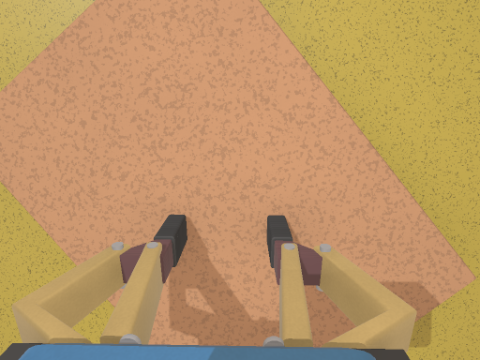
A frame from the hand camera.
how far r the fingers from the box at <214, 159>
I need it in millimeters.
approx. 39 millimeters

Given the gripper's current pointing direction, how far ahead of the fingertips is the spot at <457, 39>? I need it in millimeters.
approx. 41 millimeters

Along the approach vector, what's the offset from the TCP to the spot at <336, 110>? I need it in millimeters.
approx. 14 millimeters

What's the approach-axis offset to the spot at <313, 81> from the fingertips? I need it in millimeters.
approx. 17 millimeters

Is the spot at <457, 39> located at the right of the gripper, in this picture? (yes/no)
yes

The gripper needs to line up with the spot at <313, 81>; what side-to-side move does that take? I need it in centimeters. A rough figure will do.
5 centimeters to the right

